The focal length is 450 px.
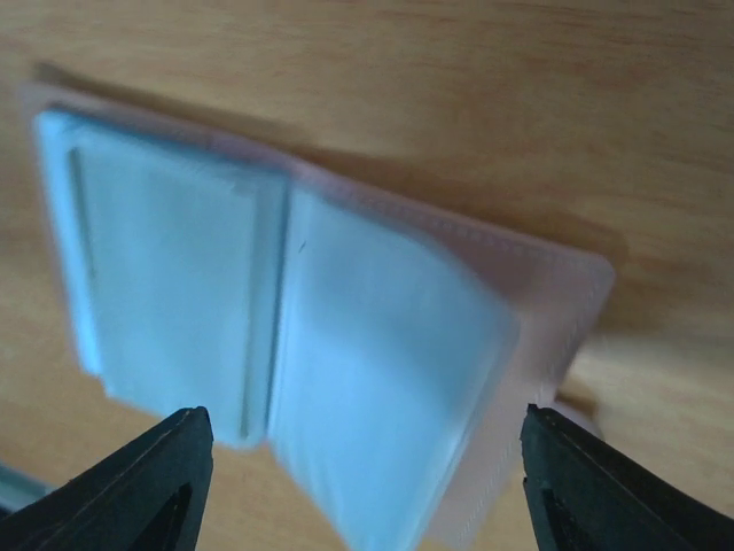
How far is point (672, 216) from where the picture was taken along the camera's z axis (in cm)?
8.7

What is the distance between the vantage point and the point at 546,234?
97mm

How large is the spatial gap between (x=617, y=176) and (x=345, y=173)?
0.06 m

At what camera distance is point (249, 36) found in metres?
0.10

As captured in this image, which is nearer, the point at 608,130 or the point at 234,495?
the point at 608,130

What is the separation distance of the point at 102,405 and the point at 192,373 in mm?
82

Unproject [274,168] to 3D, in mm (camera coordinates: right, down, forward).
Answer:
(-22, -25, 109)

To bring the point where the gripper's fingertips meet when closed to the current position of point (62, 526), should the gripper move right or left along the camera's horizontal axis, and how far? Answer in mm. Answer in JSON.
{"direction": "left", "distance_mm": 36}

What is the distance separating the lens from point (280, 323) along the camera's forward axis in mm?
124

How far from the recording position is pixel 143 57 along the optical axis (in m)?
0.11

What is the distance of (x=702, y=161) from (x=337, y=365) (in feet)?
0.29

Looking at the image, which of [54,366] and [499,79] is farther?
[54,366]

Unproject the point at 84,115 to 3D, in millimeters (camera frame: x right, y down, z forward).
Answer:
(-75, -42, 119)

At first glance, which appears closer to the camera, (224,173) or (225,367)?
(224,173)

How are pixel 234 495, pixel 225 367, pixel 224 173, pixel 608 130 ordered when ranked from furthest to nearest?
pixel 234 495, pixel 225 367, pixel 224 173, pixel 608 130

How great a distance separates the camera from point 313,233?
108mm

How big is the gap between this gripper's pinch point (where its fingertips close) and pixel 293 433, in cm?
5.2

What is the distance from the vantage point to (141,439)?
7.6cm

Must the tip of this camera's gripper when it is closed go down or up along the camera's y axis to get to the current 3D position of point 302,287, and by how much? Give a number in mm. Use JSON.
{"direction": "up", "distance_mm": 30}

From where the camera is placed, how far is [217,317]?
12.6 centimetres

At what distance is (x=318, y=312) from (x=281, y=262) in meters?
0.02

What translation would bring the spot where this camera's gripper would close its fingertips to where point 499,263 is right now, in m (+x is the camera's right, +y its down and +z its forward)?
(0.030, -0.036, 0.008)

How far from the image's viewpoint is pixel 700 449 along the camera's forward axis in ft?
0.35

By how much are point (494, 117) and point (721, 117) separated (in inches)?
1.51

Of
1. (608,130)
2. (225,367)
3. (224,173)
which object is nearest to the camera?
(608,130)

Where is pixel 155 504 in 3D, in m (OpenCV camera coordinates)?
(-0.033, 0.037, 0.071)

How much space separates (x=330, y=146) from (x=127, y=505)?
0.259ft
